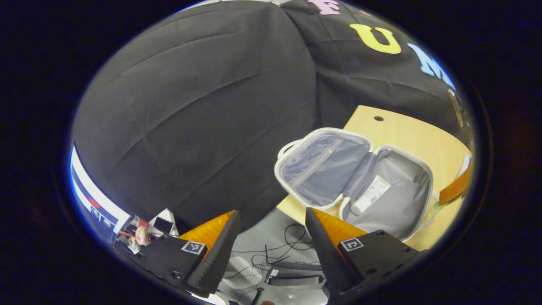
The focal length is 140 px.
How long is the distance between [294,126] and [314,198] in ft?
2.833

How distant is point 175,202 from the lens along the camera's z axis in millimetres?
583

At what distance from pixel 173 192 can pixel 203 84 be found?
2.127ft

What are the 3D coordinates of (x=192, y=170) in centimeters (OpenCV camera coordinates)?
(-40.7, 9.4, 62.0)

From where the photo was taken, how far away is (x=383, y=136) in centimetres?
45.7

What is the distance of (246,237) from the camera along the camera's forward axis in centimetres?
104.8

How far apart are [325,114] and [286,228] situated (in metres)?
1.330

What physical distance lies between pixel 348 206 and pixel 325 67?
4.089 ft

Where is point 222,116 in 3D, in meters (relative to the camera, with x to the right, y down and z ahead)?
(-0.248, -0.228, 0.644)

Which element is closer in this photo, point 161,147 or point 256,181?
point 161,147

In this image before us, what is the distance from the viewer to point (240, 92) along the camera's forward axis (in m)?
0.657

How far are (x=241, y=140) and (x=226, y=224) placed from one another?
70.6cm

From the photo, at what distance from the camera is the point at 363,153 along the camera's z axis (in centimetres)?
35.9

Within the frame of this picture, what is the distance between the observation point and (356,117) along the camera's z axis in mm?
642

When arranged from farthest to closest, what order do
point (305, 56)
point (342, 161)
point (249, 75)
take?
point (305, 56) → point (249, 75) → point (342, 161)

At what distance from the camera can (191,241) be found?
6.5cm

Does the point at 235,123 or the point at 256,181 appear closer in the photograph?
the point at 235,123

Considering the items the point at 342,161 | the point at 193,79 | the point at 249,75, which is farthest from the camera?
the point at 249,75

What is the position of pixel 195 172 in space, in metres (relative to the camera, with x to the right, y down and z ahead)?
(-0.396, 0.103, 0.637)

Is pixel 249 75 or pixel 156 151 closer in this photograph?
pixel 156 151

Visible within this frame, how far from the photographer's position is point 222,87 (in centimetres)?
57.9

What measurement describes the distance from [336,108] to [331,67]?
1.513ft

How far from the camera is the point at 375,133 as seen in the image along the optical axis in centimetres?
49.5
